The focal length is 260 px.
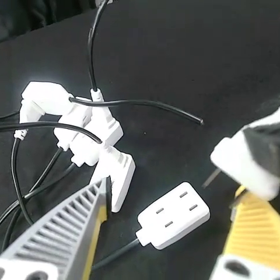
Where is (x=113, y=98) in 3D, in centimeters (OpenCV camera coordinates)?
(-3.0, -4.7, 30.0)

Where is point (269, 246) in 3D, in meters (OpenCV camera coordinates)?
(0.041, 0.034, 0.087)

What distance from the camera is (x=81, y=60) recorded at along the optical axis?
34.3cm

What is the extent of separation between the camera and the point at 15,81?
0.339 m

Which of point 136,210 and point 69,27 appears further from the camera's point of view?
point 69,27

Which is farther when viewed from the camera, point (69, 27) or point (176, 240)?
point (69, 27)

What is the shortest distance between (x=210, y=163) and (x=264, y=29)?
0.191 m

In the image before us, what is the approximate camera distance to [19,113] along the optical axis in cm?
30.8

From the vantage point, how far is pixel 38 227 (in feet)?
0.289

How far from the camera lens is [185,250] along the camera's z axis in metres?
0.209

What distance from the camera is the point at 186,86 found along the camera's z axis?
0.968 ft

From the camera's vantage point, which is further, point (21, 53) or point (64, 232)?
point (21, 53)

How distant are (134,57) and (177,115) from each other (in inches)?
4.26

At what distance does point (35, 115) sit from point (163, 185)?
0.143 m

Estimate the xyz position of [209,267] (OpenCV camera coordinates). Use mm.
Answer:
(51, 94, 200)

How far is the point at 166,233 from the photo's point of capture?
199 mm

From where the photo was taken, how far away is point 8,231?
226 mm

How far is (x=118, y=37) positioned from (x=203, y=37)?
0.362 ft

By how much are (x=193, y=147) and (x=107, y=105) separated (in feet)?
0.293

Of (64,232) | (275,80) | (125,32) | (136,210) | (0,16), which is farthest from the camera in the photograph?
(0,16)

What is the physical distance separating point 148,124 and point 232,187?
0.324ft

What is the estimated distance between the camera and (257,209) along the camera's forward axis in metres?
0.105

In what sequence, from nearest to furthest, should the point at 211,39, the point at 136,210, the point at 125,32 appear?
the point at 136,210 < the point at 211,39 < the point at 125,32
